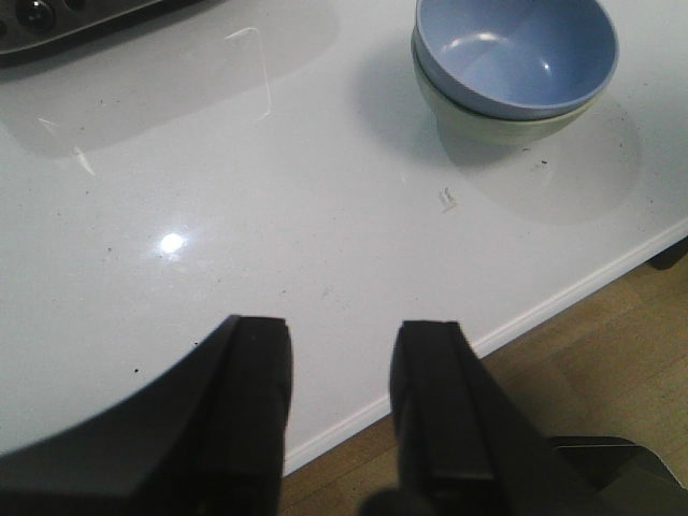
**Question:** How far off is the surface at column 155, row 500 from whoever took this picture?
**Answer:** 6.4 centimeters

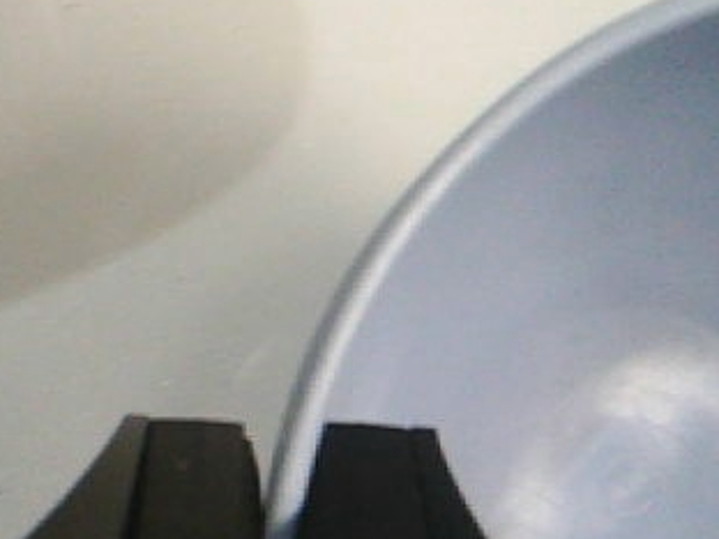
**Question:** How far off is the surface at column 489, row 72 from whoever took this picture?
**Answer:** 29.6 centimeters

